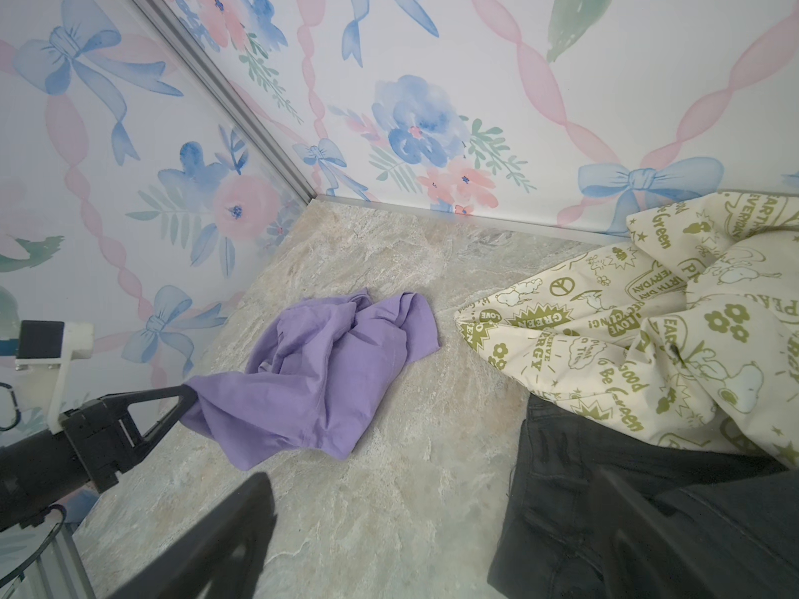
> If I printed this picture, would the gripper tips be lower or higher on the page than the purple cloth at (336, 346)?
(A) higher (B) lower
B
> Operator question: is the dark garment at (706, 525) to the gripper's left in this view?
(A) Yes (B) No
B
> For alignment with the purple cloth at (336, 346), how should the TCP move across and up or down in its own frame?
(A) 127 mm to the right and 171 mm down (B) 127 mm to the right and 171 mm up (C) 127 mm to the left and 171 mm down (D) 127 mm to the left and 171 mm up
C
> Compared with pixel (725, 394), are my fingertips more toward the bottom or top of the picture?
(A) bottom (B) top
A
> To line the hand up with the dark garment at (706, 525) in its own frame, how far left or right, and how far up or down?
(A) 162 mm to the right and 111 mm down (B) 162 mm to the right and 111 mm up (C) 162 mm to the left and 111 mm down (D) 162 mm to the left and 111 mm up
A
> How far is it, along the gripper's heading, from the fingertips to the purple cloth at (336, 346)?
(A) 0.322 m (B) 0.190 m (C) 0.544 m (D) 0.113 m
A
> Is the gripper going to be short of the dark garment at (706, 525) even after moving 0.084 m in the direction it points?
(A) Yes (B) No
B
